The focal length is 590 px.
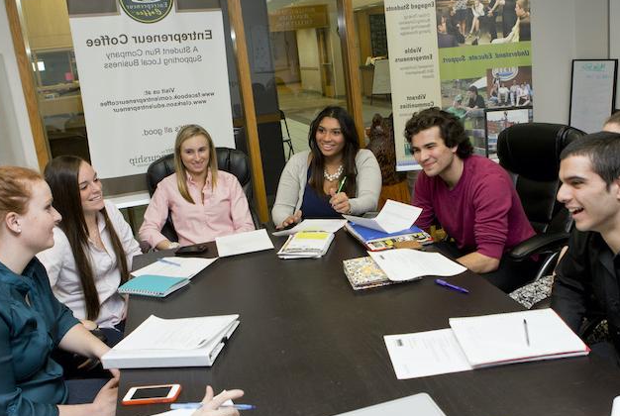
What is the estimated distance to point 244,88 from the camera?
4.14m

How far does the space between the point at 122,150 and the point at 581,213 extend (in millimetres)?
3003

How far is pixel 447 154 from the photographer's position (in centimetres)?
262

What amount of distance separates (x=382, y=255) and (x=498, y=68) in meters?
2.42

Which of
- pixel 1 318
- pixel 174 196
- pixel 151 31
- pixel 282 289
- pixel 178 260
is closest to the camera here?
pixel 1 318

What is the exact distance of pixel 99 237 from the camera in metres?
2.65

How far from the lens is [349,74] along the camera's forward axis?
4296 millimetres

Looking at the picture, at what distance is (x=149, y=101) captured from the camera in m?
3.89

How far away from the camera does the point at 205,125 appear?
157 inches

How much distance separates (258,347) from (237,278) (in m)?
0.60

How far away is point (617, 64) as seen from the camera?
4126mm

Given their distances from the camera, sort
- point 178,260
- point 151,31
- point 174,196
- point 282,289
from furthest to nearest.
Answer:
point 151,31, point 174,196, point 178,260, point 282,289

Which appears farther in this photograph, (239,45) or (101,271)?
(239,45)

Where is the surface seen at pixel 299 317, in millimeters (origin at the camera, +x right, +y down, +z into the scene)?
(-30, 324, 1770)

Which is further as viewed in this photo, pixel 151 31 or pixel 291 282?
pixel 151 31

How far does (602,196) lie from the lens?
167cm

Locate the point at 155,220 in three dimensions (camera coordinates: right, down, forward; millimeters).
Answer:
(-819, 64, 3202)

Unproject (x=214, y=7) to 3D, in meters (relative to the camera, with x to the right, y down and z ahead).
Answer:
(-0.64, -1.34, 3.94)

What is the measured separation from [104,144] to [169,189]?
2.88 feet

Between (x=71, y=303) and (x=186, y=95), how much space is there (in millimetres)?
1844

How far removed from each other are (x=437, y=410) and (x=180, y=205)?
2.27m

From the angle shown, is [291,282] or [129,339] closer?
[129,339]

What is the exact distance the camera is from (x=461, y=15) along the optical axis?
12.9 ft
